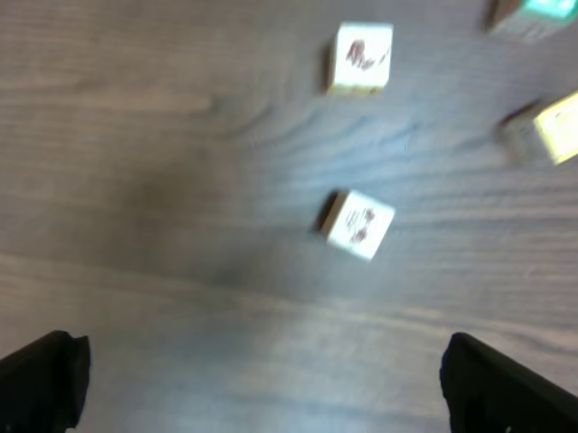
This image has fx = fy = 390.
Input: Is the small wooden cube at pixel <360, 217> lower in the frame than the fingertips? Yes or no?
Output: No.
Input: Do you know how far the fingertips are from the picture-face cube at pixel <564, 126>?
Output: It measures 226 millimeters.
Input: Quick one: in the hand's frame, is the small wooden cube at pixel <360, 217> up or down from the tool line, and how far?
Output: It's 26 millimeters down.
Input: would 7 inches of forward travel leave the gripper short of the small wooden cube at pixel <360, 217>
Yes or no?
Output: no
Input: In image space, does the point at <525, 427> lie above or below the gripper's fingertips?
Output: The point at <525, 427> appears below the gripper's fingertips in the image.
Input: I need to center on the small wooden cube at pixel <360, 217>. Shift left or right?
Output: I'd say right.
